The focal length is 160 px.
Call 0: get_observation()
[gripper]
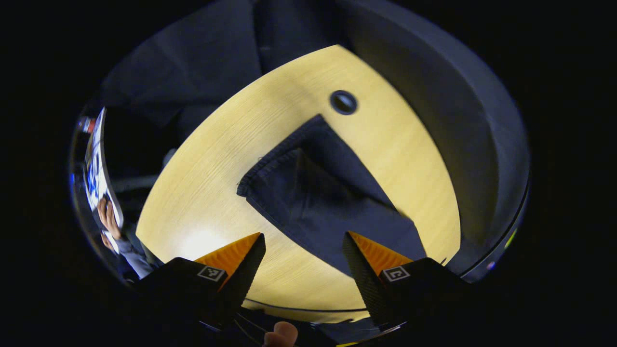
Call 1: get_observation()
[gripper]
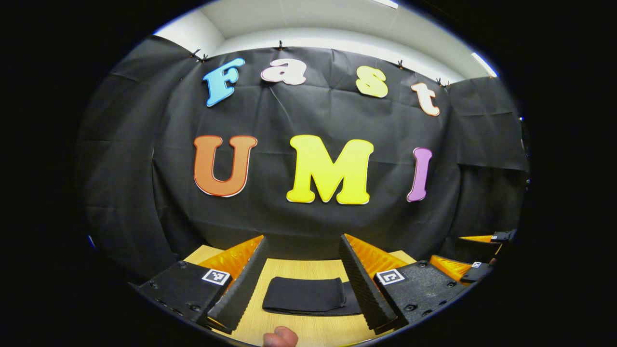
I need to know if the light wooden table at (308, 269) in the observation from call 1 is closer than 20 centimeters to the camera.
no
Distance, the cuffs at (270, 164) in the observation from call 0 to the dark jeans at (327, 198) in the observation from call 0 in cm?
about 9.0 centimeters
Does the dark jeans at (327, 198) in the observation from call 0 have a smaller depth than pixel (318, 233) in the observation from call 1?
yes
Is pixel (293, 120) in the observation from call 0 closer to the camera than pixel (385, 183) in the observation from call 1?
yes
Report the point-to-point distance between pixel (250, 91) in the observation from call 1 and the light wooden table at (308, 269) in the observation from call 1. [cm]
about 96.4 centimeters
